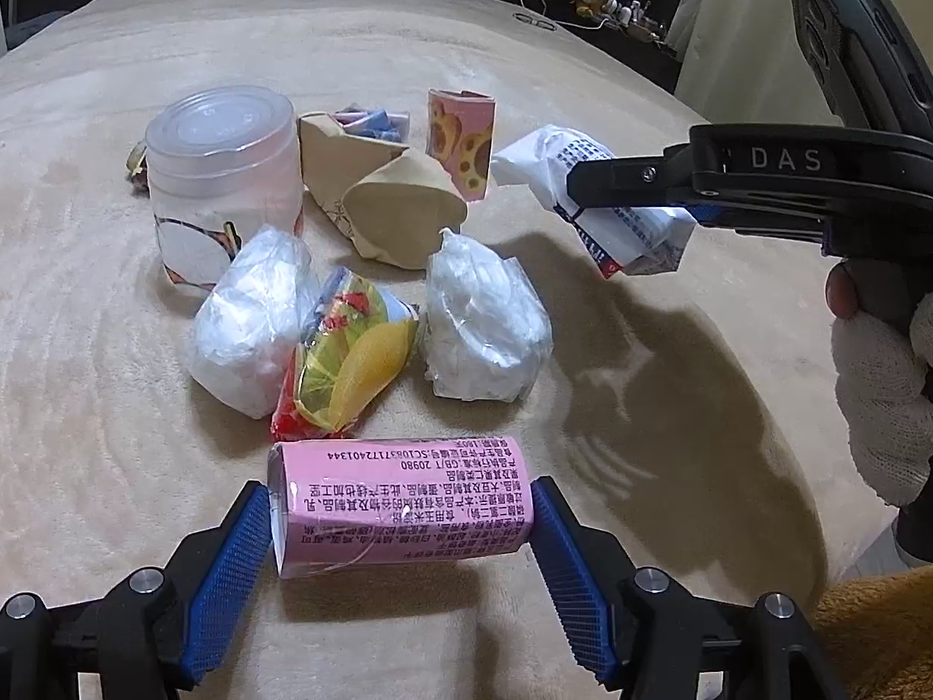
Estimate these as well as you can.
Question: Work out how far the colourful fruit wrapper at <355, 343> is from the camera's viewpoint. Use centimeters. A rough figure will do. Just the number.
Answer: 14

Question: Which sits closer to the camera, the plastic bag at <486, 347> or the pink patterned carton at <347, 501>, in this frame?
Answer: pink patterned carton

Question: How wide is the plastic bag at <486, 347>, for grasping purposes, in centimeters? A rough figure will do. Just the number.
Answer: 4

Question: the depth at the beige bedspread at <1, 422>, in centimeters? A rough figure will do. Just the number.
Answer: 13

